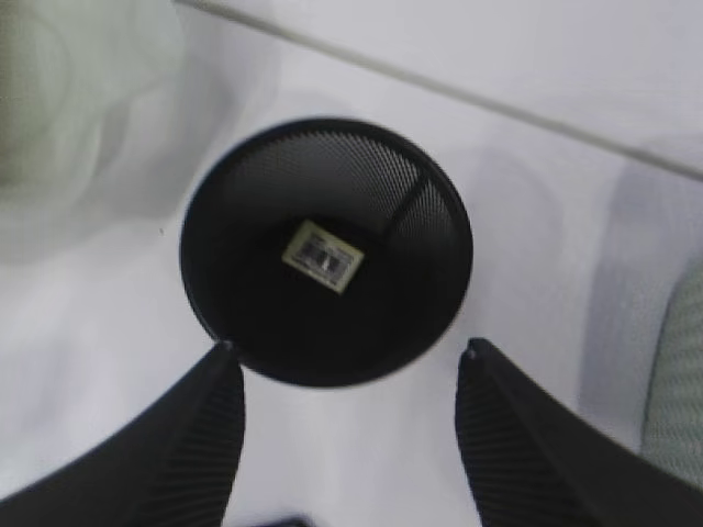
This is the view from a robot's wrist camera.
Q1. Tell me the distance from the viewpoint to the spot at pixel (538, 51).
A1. 301 mm

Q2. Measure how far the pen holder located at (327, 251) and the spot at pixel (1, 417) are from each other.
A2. 153 mm

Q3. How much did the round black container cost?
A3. Can't tell from the photo.

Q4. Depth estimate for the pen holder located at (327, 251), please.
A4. 244 mm

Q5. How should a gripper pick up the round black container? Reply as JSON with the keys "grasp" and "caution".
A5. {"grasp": "pinch the rim or wall with one finger inside and one outside", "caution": "squeeze gently so the mesh wall does not bend"}

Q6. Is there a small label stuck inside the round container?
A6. Yes, there is a small pale label with dark printing at the bottom of it.

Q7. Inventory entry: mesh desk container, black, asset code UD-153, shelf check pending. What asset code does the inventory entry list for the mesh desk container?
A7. The asset code listed is UD-153.

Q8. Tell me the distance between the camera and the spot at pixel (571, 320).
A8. 257 mm

